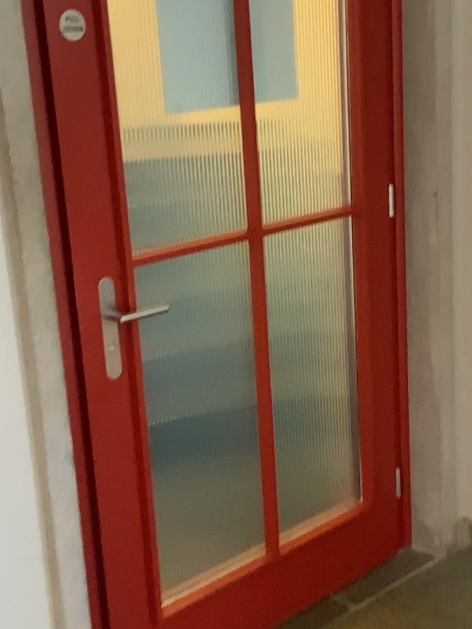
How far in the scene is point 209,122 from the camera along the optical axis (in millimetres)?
2305

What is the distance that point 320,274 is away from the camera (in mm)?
2717

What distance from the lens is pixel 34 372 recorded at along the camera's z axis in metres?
1.99

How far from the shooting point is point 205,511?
2497mm

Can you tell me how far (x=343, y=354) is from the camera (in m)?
2.74

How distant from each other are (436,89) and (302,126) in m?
0.42

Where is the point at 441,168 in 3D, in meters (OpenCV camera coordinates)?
(0.58, -0.41, 2.72)

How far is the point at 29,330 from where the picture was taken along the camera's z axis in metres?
1.98

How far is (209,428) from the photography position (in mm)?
2480

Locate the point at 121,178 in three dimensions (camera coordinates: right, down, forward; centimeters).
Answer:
(-25, -30, 216)

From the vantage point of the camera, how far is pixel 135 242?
2.23 meters

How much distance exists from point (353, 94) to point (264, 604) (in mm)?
1379

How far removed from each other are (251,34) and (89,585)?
1.32 meters

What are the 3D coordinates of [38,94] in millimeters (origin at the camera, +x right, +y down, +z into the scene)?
(-396, -441, 1970)

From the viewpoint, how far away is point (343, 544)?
2846 millimetres
